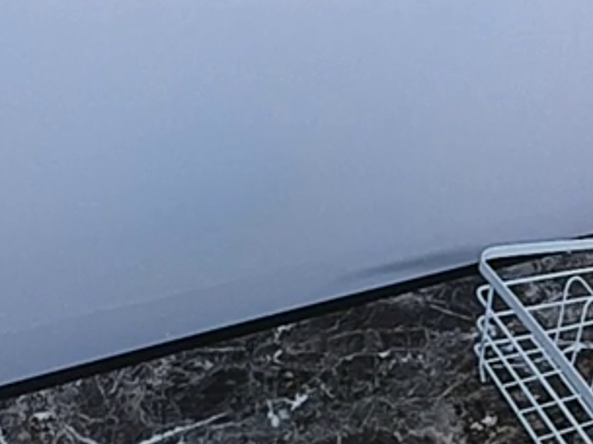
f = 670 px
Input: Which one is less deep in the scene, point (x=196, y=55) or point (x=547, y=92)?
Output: point (x=196, y=55)
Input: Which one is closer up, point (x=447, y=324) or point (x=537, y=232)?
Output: point (x=447, y=324)
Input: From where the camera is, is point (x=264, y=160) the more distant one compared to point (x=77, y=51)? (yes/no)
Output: Yes
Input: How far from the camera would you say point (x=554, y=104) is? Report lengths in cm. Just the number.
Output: 66.5
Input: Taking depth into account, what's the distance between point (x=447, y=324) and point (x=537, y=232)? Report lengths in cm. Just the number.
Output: 22.6
